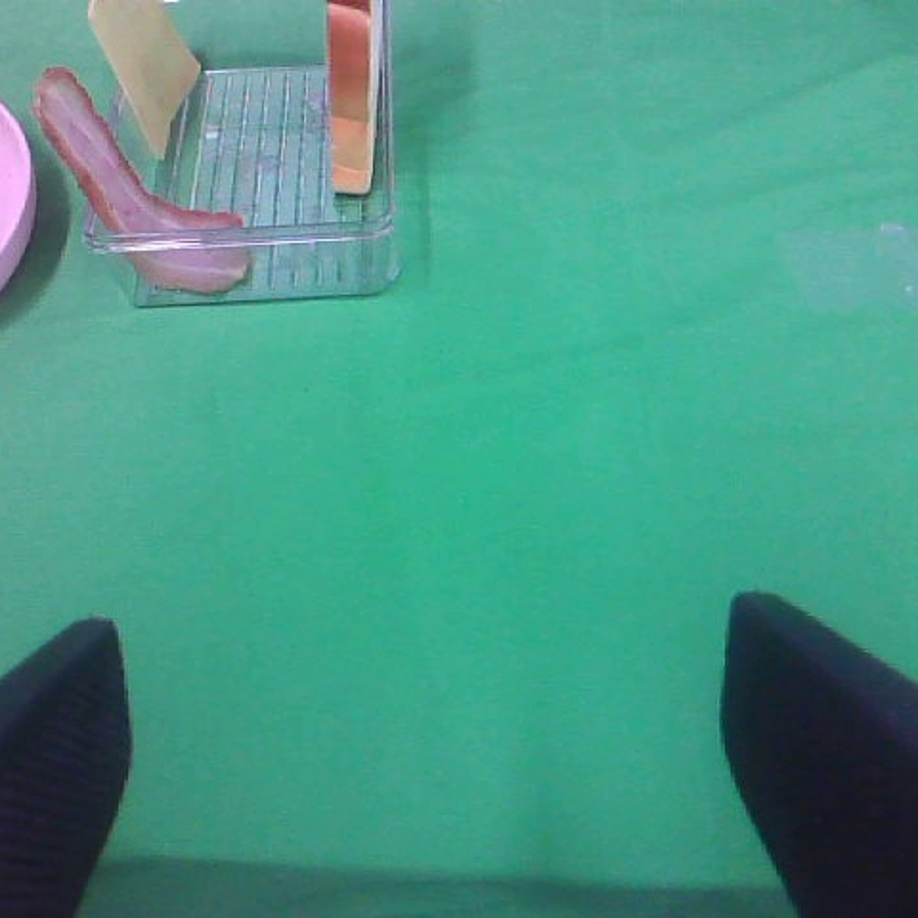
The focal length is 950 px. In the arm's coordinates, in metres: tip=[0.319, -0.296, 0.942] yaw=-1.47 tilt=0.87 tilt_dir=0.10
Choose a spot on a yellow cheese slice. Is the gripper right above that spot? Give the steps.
Yellow cheese slice: pixel (155, 67)
Where the gripper would land: (390, 842)
Gap right in the picture ≈ -0.116 m
Gap up in the picture ≈ 0.356 m
Picture right, in the arm's axes = (cos(yaw), sin(yaw)) = (cos(-1.47), sin(-1.47)) = (0.101, -0.995)
Picture up, in the arm's axes = (-sin(yaw), cos(yaw)) = (0.995, 0.101)
Move = gap right × picture right + gap up × picture up = -0.116 × (0.101, -0.995) + 0.356 × (0.995, 0.101) = (0.343, 0.151) m
Target = tip + move = (0.319, -0.296) + (0.343, 0.151) = (0.662, -0.145) m
Length of the move = √(0.343² + 0.151²) = 0.375 m
Lined up (within 0.02 m)? 0.375 ≥ 0.02, so no
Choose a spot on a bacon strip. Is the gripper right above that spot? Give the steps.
Bacon strip: pixel (79, 134)
Where the gripper would land: (390, 842)
Gap right in the picture ≈ -0.126 m
Gap up in the picture ≈ 0.261 m
Picture right, in the arm's axes = (cos(yaw), sin(yaw)) = (cos(-1.47), sin(-1.47)) = (0.101, -0.995)
Picture up, in the arm's axes = (-sin(yaw), cos(yaw)) = (0.995, 0.101)
Move = gap right × picture right + gap up × picture up = -0.126 × (0.101, -0.995) + 0.261 × (0.995, 0.101) = (0.247, 0.152) m
Target = tip + move = (0.319, -0.296) + (0.247, 0.152) = (0.566, -0.144) m
Length of the move = √(0.247² + 0.152²) = 0.290 m
Lined up (within 0.02 m)? 0.290 ≥ 0.02, so no
